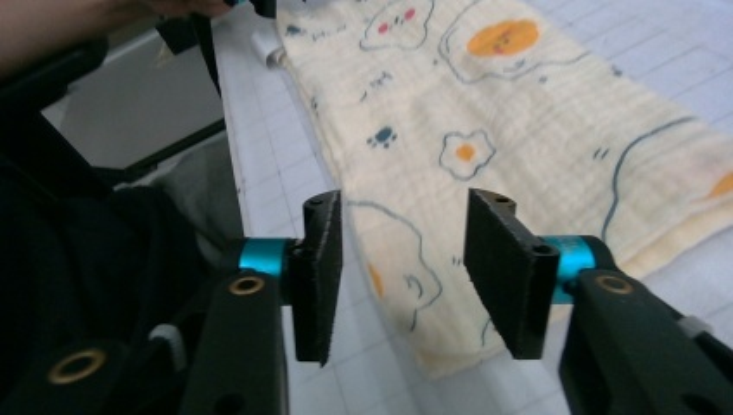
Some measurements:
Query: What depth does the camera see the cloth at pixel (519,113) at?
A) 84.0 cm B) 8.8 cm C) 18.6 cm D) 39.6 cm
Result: C)
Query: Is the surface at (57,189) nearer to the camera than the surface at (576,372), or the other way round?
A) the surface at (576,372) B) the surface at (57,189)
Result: A)
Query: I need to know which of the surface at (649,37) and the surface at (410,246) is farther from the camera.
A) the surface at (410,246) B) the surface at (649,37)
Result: B)
